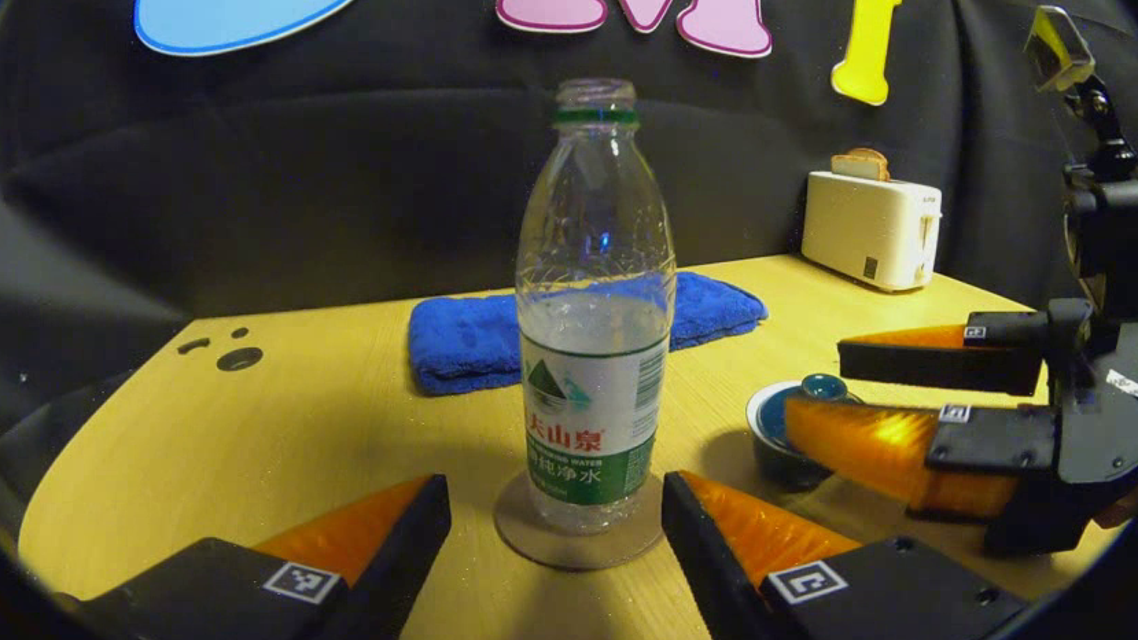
**Distance of the round coaster from the lens (cm)? Answer in JSON.**
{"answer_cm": 16}

**Judging by the image, how wide do you think the bottle is (cm)? Answer in JSON.**
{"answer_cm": 5}

**Find the distance between the bottle and the camera. Measure in cm. Answer in JSON.**
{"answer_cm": 12}

